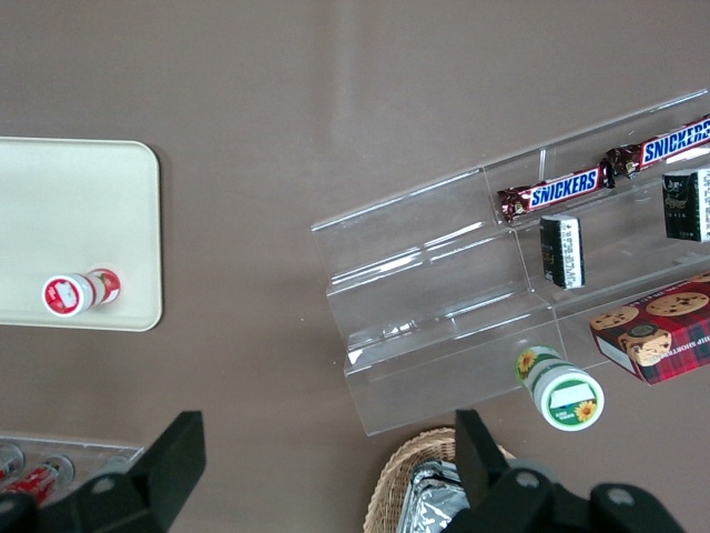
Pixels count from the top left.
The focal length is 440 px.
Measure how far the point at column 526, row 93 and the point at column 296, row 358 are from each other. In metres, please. 0.463
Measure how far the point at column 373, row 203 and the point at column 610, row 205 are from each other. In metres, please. 0.304
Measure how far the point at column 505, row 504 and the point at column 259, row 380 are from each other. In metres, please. 0.574
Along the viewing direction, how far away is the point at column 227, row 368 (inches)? 24.6
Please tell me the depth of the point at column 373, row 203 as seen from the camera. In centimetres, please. 58.1
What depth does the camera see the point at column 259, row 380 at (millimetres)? 626
